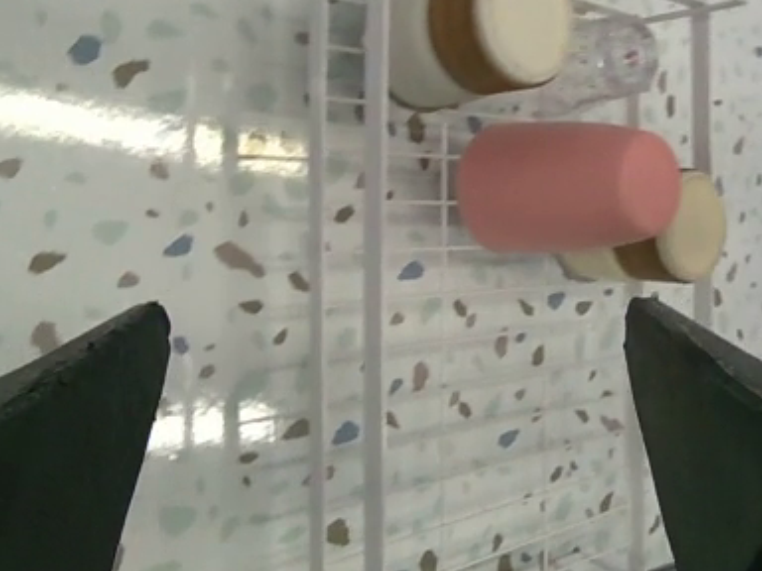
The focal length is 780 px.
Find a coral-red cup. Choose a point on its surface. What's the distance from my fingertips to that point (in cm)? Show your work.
Where the fingertips would meet: at (398, 312), depth ≈ 14.8 cm
Coral-red cup: at (540, 187), depth ≈ 40.3 cm
Ahead = object depth - fingertip depth = 40.3 - 14.8 = 25.5 cm
Right of the fingertips ≈ 6.0 cm
Down from the fingertips ≈ -2.3 cm
Distance = √(ahead² + right² + down²) = √(25.5² + 6.0² + (-2.3)²) = 26.3 cm
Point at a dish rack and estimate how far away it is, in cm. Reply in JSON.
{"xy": [465, 514], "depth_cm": 50.6}
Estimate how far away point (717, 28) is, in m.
0.71
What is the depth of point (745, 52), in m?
0.74
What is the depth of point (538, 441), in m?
0.55
